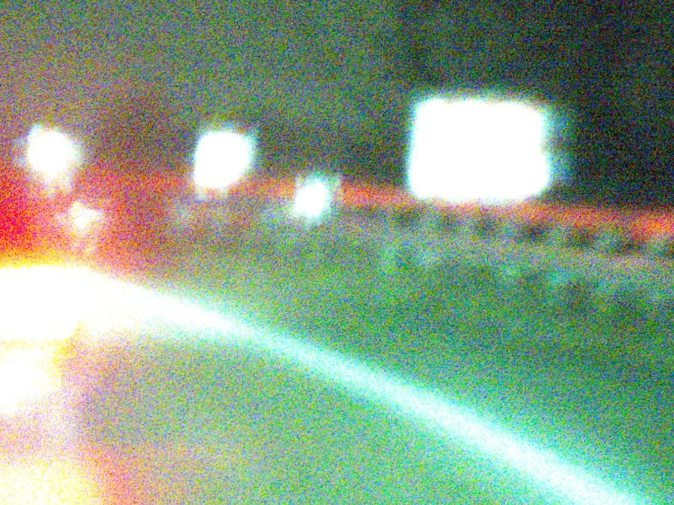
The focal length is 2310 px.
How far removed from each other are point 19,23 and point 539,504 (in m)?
32.3

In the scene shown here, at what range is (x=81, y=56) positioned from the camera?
41975 millimetres

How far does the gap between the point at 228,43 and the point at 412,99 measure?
768 cm

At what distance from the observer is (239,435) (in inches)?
535

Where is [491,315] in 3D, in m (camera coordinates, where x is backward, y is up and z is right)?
(-23.76, -0.65, 1.58)

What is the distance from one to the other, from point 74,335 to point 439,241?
52.9ft

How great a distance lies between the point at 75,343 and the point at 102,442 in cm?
55

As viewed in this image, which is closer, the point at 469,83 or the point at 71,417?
the point at 71,417

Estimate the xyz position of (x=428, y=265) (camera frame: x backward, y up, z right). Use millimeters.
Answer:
(-28195, -164, 1110)

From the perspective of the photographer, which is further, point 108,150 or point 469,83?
point 108,150

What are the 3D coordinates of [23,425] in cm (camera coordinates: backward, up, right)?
(-1220, -91, -166)

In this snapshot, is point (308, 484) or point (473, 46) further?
point (473, 46)

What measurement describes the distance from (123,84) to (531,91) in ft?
50.3

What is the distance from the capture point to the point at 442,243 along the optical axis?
2811 centimetres

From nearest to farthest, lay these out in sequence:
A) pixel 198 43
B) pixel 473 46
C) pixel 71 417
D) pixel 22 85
pixel 71 417 → pixel 473 46 → pixel 198 43 → pixel 22 85

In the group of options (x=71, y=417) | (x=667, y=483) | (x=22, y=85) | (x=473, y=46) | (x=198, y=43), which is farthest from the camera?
(x=22, y=85)

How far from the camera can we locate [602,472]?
11.7 metres

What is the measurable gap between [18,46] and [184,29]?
25.0 ft

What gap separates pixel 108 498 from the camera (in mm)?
11318

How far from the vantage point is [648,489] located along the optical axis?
1134 cm

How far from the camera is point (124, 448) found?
12.9 meters

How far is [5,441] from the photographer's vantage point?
12289mm

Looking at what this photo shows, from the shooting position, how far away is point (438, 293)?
2823 cm
